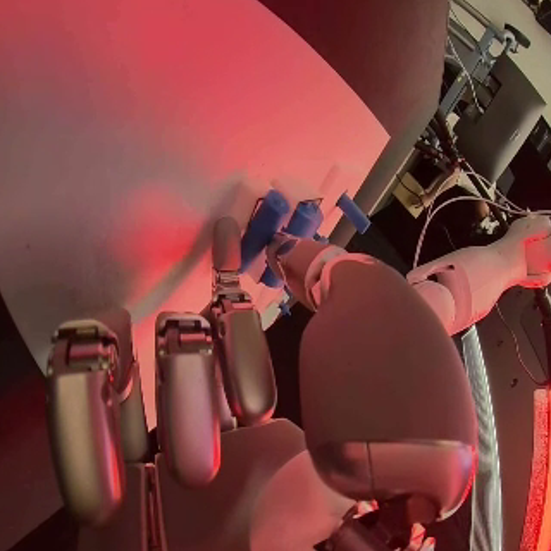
greater camera distance (the surface at 341,100, the surface at 352,40) - The surface at 341,100.
greater camera distance (the surface at 297,37, the surface at 338,102) - The surface at 338,102.
greater camera distance (the surface at 312,121, the surface at 76,235) - The surface at 312,121.
depth at the surface at 191,260 - 12.8 centimeters.
